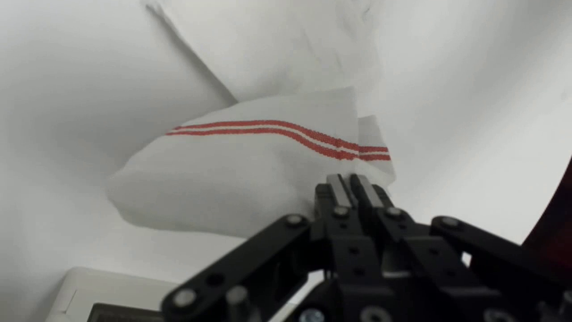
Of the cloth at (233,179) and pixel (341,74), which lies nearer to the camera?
The cloth at (233,179).
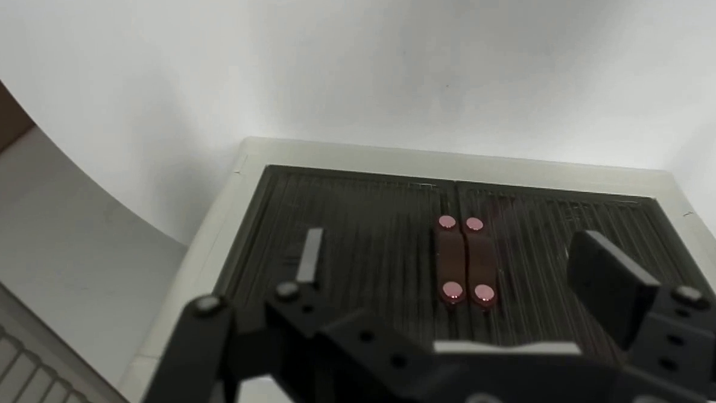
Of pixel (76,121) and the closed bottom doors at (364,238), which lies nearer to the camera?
The closed bottom doors at (364,238).
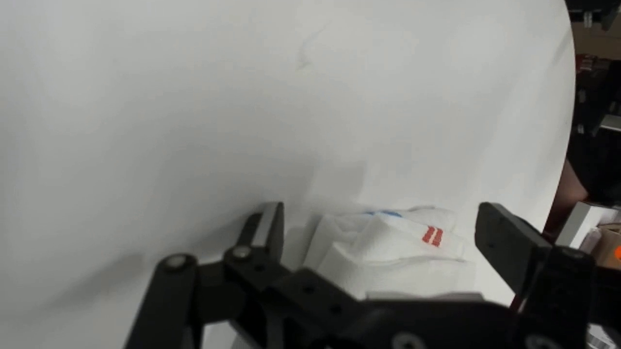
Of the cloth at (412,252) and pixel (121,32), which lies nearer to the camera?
Pixel (121,32).
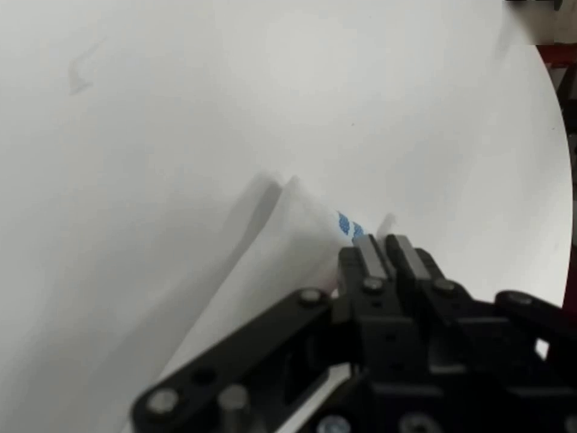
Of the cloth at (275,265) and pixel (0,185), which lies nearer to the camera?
Pixel (0,185).
